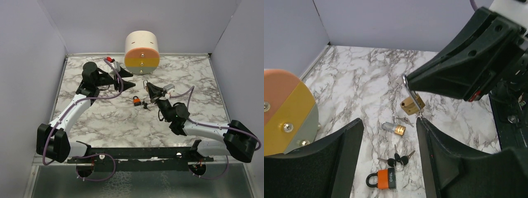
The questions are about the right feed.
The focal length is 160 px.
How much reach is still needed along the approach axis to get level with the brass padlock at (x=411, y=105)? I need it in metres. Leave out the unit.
0.054
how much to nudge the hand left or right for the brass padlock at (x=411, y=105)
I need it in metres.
0.027 right
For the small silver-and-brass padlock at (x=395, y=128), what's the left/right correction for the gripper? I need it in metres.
0.002 right
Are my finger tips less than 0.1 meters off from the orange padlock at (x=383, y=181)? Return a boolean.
False
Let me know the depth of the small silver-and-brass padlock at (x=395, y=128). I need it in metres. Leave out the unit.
0.481
